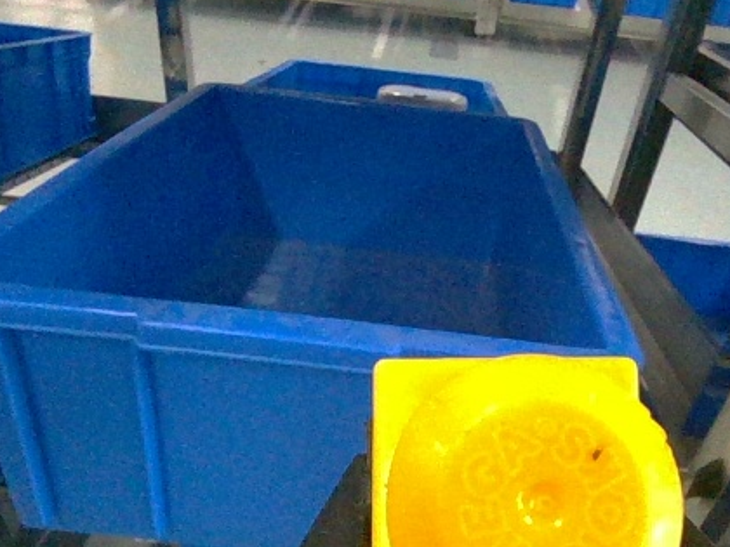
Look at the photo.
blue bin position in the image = (x=272, y=266)
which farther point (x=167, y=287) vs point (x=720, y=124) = point (x=720, y=124)
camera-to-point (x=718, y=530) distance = 608mm
